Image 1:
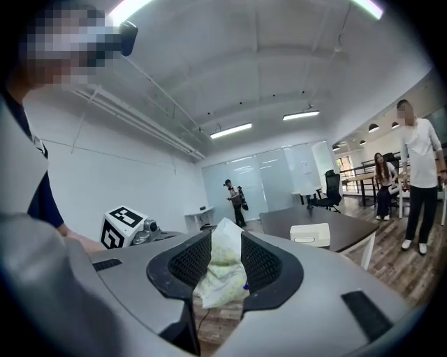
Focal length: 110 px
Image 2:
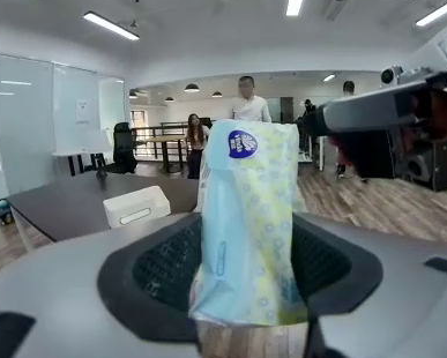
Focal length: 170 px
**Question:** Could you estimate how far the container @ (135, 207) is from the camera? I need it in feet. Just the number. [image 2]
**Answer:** 2.2

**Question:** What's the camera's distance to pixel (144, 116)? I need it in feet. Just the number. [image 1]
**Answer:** 4.8

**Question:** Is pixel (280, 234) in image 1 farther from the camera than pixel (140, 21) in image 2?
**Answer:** Nope.

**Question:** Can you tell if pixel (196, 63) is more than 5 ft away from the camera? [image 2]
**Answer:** Yep.

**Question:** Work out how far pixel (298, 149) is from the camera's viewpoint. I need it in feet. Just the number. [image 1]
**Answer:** 11.2

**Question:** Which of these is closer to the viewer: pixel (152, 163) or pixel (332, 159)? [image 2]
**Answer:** pixel (332, 159)

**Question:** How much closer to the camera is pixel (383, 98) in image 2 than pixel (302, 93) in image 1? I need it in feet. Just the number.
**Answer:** 7.7

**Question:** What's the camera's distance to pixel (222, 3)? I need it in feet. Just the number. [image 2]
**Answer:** 8.2

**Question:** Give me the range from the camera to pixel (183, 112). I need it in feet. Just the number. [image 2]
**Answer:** 21.3

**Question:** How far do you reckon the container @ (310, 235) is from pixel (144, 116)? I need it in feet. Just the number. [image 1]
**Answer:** 8.7

